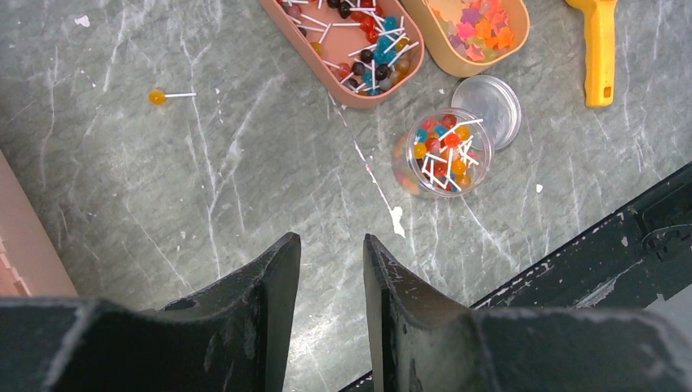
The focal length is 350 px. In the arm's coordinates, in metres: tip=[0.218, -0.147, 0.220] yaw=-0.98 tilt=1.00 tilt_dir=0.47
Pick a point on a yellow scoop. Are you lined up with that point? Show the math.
Yellow scoop: pixel (596, 36)
Going straight down, the gripper lands at: (298, 236)
Gap right in the image ≈ 0.325 m
Gap up in the image ≈ 0.229 m
Image right, in the arm's axes = (cos(yaw), sin(yaw)) = (cos(-0.98), sin(-0.98)) = (0.557, -0.830)
Image up, in the arm's axes = (-sin(yaw), cos(yaw)) = (0.830, 0.557)
Move = gap right × image right + gap up × image up = 0.325 × (0.557, -0.830) + 0.229 × (0.830, 0.557) = (0.371, -0.142) m
Goal = tip + move = (0.218, -0.147) + (0.371, -0.142) = (0.589, -0.289) m
Length of the move = √(0.371² + (-0.142)²) = 0.397 m
Lined up (within 0.02 m)? 0.397 ≥ 0.02, so no
